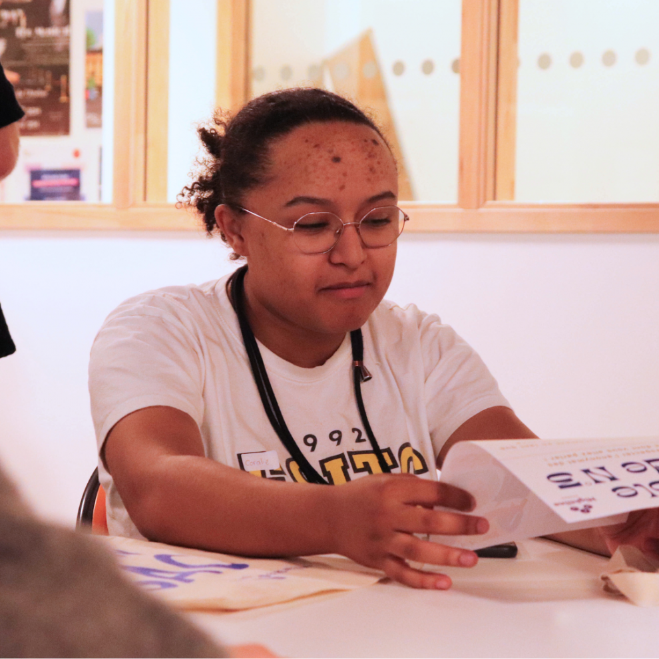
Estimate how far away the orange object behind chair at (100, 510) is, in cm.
184.8
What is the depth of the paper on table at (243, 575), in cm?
149.4
